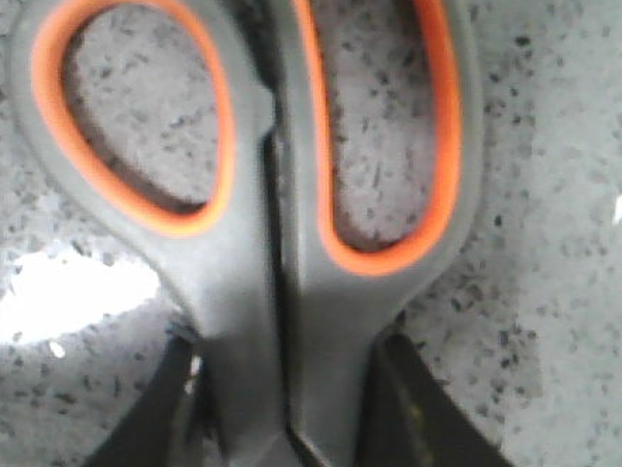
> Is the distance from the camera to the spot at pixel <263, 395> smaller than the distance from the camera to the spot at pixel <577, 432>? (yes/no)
Yes.
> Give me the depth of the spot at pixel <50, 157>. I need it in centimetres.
10.5
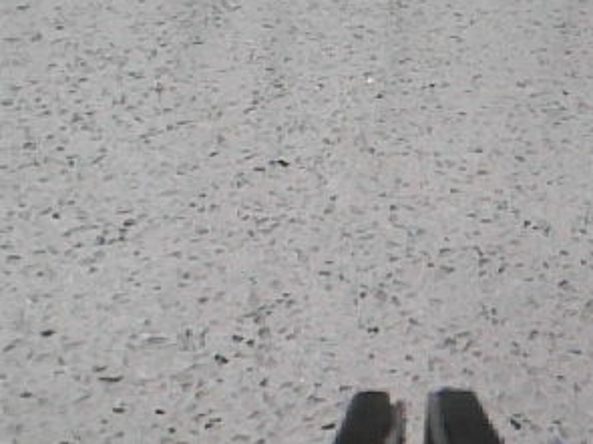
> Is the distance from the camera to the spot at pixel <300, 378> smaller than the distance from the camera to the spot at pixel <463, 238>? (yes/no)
Yes.
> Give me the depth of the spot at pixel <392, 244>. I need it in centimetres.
20.7
